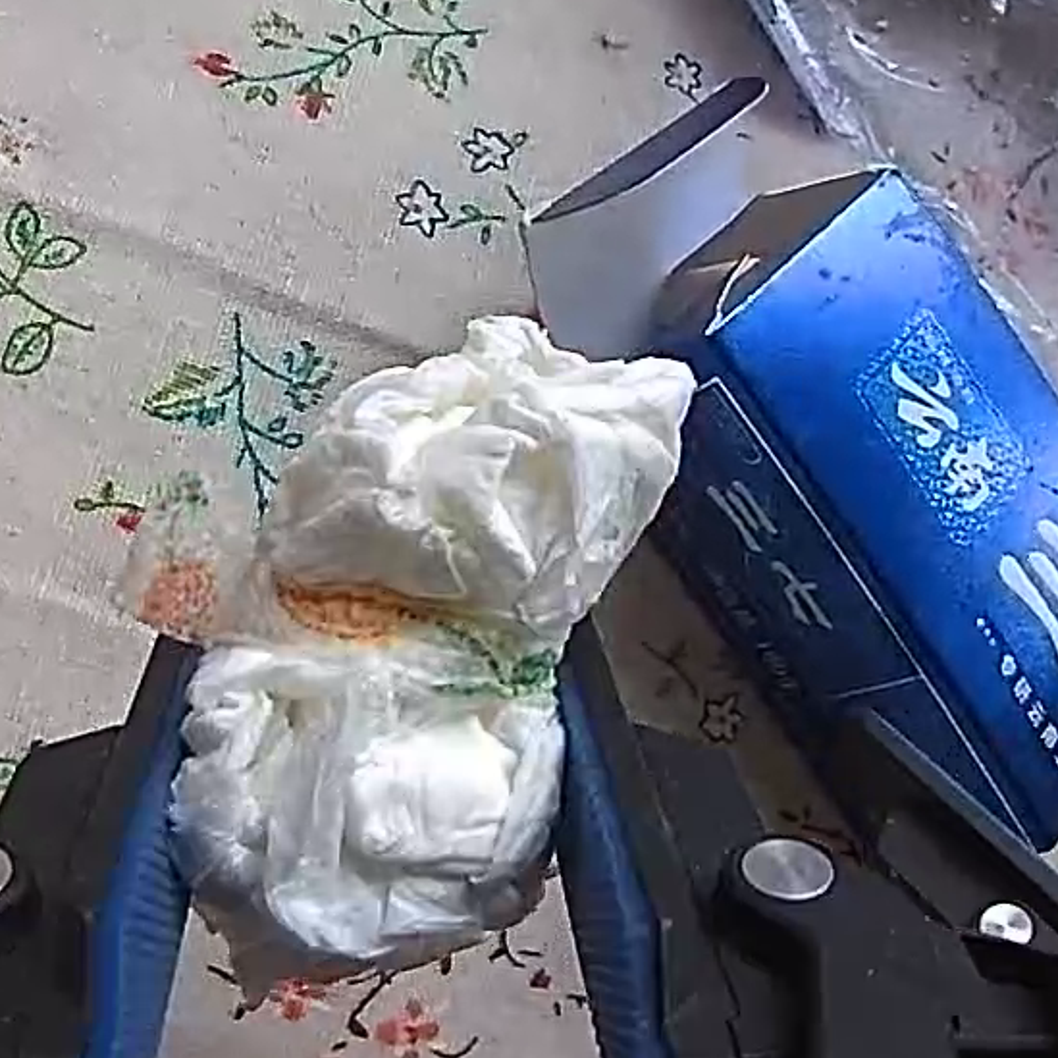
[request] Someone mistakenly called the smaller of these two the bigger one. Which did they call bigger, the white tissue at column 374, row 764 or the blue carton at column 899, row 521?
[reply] the white tissue
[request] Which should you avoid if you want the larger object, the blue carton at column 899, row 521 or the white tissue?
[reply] the white tissue
